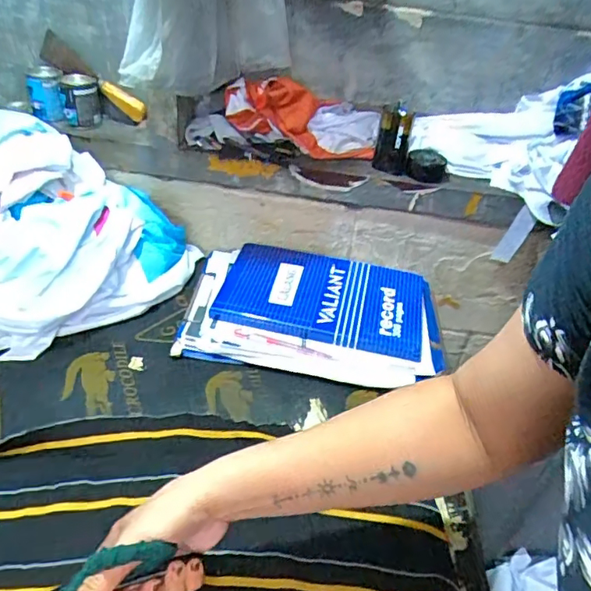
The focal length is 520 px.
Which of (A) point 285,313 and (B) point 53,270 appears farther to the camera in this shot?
(A) point 285,313

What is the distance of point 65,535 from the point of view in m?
0.466

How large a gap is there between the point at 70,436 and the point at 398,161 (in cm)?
54.1

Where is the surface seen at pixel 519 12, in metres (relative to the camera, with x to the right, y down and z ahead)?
(0.294, -0.372, 0.680)

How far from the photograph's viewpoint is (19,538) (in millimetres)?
460

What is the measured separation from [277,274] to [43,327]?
32.0 cm

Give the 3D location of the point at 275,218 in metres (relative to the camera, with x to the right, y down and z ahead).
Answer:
(-0.031, -0.120, 0.809)

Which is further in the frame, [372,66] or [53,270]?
[372,66]

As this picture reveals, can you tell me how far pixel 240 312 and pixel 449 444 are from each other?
0.381 meters

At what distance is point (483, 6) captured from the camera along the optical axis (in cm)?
67.9

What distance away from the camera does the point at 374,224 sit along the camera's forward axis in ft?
2.580

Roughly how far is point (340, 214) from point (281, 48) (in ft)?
0.852

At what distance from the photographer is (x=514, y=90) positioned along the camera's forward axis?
2.395 feet

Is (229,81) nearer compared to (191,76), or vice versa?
(191,76)

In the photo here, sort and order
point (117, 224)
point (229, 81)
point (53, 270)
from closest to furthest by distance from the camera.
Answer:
point (53, 270) < point (117, 224) < point (229, 81)

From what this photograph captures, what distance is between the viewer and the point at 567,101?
68.9 cm

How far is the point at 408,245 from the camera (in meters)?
0.805

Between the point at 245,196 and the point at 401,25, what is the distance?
12.45 inches

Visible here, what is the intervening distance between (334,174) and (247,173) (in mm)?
127

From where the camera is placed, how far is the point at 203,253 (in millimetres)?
833

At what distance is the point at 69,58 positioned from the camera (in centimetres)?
81.8

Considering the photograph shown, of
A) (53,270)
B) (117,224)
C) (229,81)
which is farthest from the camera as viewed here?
(229,81)

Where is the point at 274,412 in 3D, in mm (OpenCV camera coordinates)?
(-25, 136, 605)
